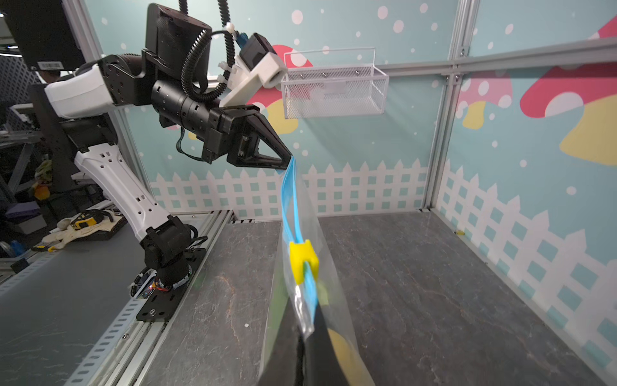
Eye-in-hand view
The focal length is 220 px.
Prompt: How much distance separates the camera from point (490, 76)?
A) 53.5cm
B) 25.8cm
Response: A

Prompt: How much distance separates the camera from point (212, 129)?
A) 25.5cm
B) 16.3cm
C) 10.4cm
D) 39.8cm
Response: A

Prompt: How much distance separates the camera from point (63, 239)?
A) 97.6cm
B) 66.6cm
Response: B

